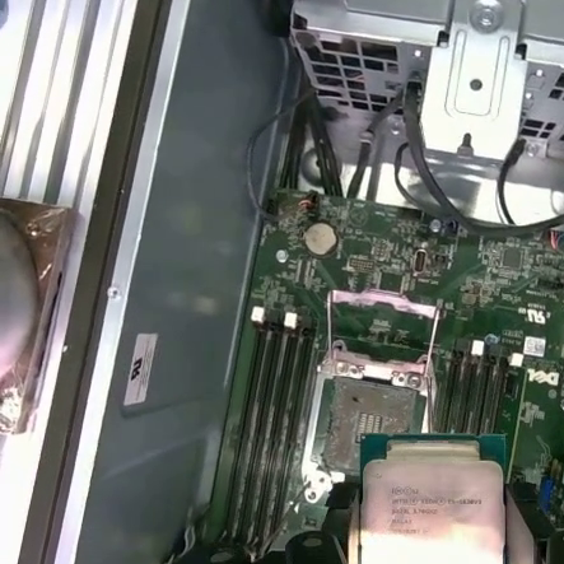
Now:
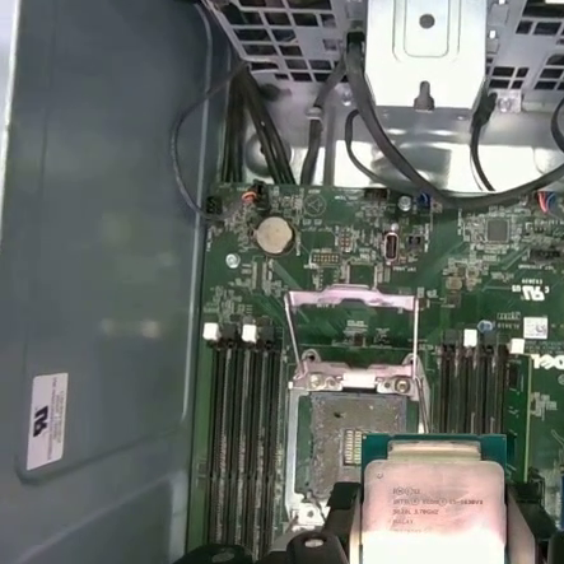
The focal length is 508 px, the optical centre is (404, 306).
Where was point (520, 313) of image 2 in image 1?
[522, 332]
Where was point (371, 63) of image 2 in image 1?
[426, 114]
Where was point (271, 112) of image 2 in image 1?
[329, 131]
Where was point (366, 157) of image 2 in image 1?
[406, 180]
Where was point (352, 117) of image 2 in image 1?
[402, 149]
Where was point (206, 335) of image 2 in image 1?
[254, 317]
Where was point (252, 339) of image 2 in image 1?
[292, 325]
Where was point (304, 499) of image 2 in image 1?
[318, 467]
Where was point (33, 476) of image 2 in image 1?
[126, 411]
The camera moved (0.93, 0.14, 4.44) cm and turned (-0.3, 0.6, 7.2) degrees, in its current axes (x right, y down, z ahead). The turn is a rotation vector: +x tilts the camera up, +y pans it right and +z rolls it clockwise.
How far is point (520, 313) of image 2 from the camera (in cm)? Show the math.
Same point in image 1: (522, 332)
Lens distortion: small
With the camera's turn undone = (522, 332) rotated by (0.3, -0.6, -7.2) degrees = (519, 315)
Parallax in y = 315 - 313 = 2 px, too small to triangulate
Depth ≈ 27.7 cm
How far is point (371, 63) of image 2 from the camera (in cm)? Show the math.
Same point in image 1: (426, 114)
Lens distortion: small
With the camera's turn undone = (426, 114) rotated by (0.3, -0.6, -7.2) degrees = (396, 110)
Parallax in y = 110 - 63 = 47 px
Pixels from centre = 110 - 306 = -196 px
Depth = (focal length * move down - pixels from centre * move ahead) / parallax = (508 * 0.14 - (-196) * 4.44) / 47 = (71.12 - (-870.24)) / 47 = 941.36 / 47 = 20.0 cm
